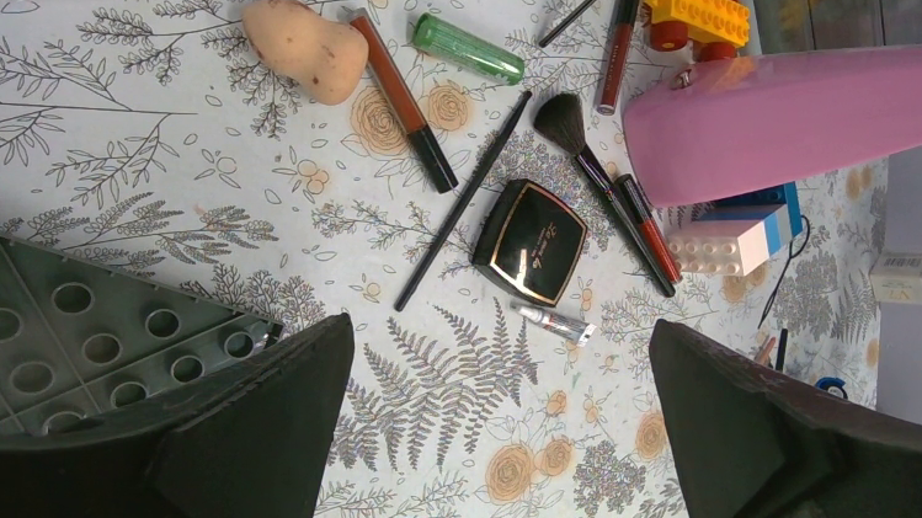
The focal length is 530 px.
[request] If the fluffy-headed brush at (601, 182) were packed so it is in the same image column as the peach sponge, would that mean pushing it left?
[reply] Yes.
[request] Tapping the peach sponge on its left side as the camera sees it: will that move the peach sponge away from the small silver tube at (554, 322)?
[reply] No.
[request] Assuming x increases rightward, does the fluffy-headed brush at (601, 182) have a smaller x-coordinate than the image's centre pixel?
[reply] No.
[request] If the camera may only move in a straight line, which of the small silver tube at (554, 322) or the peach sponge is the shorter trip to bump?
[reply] The peach sponge.
